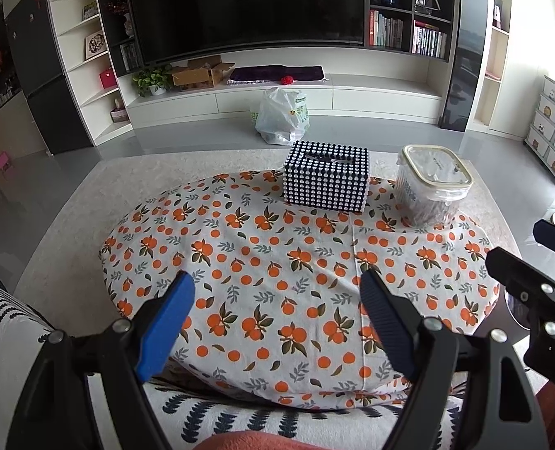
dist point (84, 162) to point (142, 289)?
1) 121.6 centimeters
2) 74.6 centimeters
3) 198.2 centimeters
3
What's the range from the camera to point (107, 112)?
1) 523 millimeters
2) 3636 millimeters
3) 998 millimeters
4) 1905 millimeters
4
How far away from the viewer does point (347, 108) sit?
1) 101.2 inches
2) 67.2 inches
2
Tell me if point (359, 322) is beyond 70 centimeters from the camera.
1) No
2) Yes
1
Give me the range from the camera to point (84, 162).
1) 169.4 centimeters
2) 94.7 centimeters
1
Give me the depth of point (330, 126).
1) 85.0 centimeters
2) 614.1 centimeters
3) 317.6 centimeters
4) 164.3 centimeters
4
